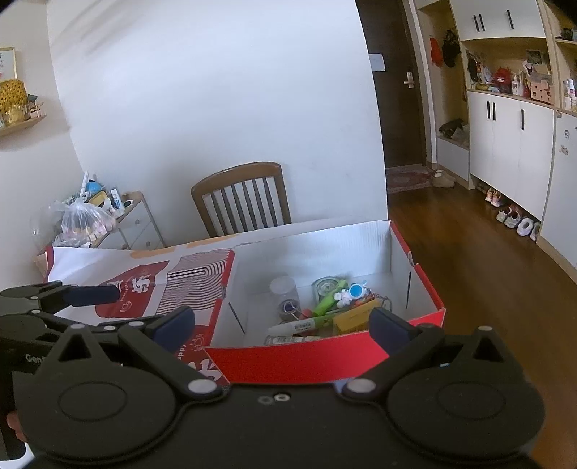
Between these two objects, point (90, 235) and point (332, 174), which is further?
point (332, 174)

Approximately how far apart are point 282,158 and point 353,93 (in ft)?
1.562

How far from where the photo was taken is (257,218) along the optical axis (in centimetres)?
142.0

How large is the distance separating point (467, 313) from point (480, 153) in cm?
153.5

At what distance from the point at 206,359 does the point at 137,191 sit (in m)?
1.253

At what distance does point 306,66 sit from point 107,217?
1.117 meters

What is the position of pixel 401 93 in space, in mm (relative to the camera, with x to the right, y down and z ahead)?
(1248, -1555, 2491)

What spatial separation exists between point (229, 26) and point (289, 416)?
1.381 meters

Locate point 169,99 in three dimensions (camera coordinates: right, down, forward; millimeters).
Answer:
(-574, -664, 1105)

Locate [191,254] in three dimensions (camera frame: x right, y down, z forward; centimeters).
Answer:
(-26.3, 5.2, 69.6)

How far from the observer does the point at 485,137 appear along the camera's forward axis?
1720mm

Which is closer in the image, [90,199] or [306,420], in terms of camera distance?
[306,420]

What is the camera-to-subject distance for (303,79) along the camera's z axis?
3.602ft

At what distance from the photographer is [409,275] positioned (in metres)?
0.358

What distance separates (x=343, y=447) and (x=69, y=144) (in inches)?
68.20

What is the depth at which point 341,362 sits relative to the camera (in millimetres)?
285

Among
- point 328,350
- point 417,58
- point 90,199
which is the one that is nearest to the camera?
point 328,350

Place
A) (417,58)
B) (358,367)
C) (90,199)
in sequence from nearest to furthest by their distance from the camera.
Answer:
(358,367) < (90,199) < (417,58)

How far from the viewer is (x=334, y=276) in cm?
48.7

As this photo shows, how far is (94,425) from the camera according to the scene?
33 millimetres

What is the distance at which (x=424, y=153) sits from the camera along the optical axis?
110.08 inches

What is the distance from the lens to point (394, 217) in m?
2.114

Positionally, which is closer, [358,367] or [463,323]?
[358,367]
